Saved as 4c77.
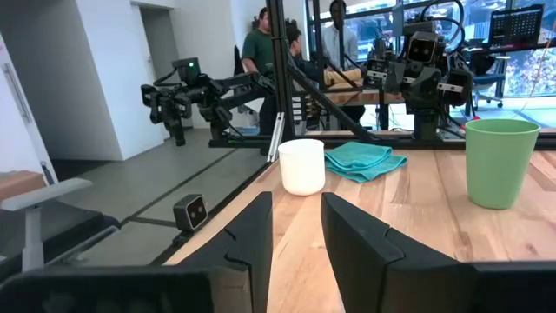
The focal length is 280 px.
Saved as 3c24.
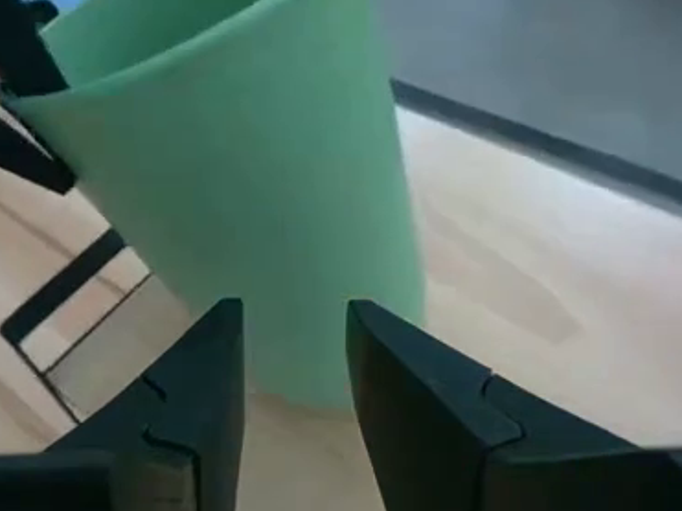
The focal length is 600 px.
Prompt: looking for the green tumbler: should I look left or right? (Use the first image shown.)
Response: Right

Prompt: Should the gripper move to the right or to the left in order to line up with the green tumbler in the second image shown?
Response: Left

